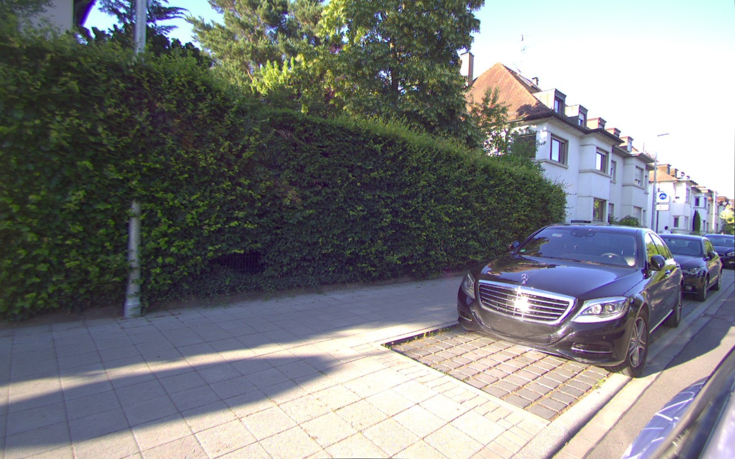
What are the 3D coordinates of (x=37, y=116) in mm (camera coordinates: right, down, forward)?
(-3340, -1071, 3907)

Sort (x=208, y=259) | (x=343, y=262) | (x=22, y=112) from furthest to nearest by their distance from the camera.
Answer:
(x=343, y=262) > (x=208, y=259) > (x=22, y=112)

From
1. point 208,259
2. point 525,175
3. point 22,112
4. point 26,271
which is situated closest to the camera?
point 22,112

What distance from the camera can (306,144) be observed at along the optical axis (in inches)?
239

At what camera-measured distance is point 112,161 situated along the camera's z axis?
4428 millimetres

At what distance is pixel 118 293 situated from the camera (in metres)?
4.64

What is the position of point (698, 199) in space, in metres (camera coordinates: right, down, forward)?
(45.68, -3.30, 51.77)

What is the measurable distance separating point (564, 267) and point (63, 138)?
18.2ft

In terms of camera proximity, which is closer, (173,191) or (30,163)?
(30,163)

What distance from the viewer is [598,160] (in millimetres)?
22931

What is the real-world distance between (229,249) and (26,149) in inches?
94.4

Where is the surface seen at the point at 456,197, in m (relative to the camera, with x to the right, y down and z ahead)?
(2.18, -0.61, 8.80)

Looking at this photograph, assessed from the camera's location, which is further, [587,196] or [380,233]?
[587,196]

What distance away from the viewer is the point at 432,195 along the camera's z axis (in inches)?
323

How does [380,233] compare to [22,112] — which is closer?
[22,112]

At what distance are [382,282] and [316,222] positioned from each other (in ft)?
6.79

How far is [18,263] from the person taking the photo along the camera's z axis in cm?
401

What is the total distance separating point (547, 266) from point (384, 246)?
3463 millimetres

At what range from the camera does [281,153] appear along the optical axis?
5.91 meters

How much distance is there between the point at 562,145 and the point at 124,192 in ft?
73.5

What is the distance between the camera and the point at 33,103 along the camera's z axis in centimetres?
390

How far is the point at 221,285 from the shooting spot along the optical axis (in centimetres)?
550

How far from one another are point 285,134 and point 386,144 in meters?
2.07
